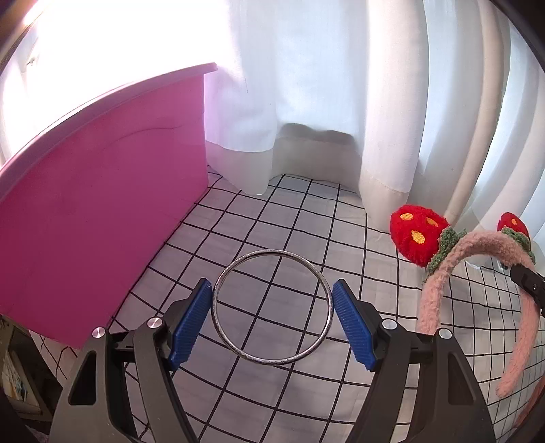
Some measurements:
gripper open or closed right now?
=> open
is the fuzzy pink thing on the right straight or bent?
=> bent into an arch
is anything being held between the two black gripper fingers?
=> no, nothing's gripped
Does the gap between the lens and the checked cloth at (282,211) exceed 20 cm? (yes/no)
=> yes
